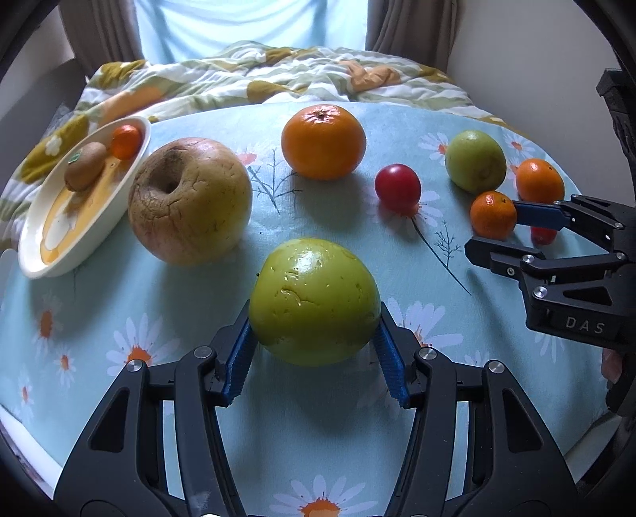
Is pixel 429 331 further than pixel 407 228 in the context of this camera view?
No

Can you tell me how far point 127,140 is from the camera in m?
0.17

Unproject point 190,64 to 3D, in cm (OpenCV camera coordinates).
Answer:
(-44.3, -63.2, 60.7)

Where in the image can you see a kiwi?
(86, 165)

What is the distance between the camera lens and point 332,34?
0.99 m

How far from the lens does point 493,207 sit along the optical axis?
0.13 meters

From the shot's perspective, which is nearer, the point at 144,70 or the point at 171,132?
the point at 171,132

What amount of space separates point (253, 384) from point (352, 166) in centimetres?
14.2

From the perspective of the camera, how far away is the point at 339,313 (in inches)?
3.09

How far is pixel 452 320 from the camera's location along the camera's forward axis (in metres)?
0.12

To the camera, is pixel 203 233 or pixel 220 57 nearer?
pixel 203 233

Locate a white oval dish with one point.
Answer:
[36,255]

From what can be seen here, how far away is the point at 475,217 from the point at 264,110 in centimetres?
22.4

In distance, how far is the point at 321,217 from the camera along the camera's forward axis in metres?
0.16

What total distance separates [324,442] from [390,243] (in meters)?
0.12

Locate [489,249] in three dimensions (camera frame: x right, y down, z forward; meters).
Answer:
(0.099, 0.004, 0.115)

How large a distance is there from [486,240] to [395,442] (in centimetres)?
12.1

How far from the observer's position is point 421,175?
0.594 ft

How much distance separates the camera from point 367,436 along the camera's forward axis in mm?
91

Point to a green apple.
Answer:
[314, 300]

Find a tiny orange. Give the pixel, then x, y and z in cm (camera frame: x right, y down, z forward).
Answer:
(127, 140), at (-18.2, -9.8, 16.7)
